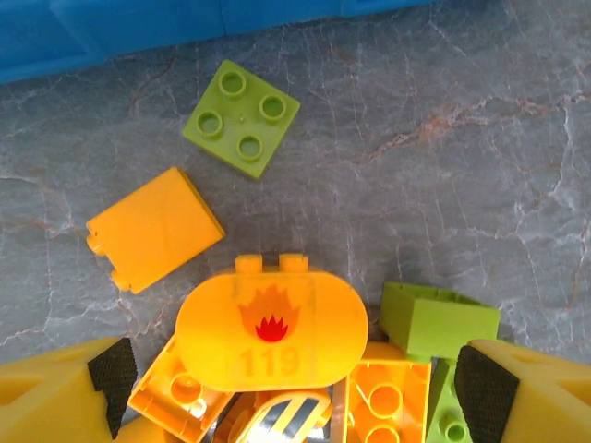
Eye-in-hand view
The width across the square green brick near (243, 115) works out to 0.032 metres.
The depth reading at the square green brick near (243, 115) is 0.128 metres.
